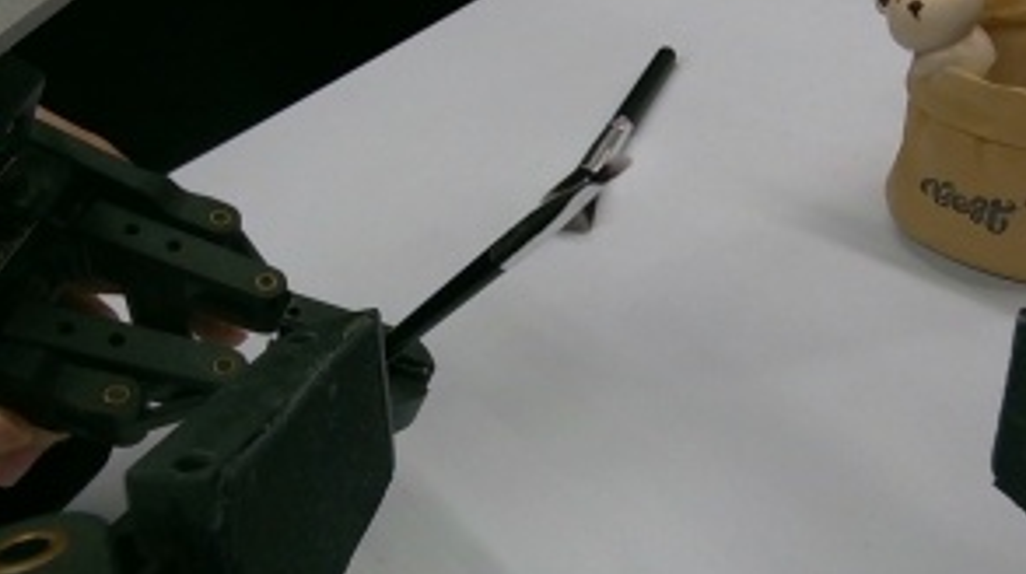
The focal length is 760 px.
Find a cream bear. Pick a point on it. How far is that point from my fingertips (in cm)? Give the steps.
Where the fingertips would meet: pixel (684, 345), depth ≈ 11.2 cm
Cream bear: pixel (933, 1), depth ≈ 22.4 cm
Ahead = object depth − fingertip depth = 22.4 − 11.2 = 11.2 cm
Right of the fingertips ≈ 8.2 cm
Down from the fingertips ≈ -9.5 cm
Total distance = √(ahead² + right² + down²) = √(11.2² + 8.2² + (-9.5)²) = 16.8 cm
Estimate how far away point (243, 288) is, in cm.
19.1
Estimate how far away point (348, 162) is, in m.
0.441
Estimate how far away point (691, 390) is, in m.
0.267
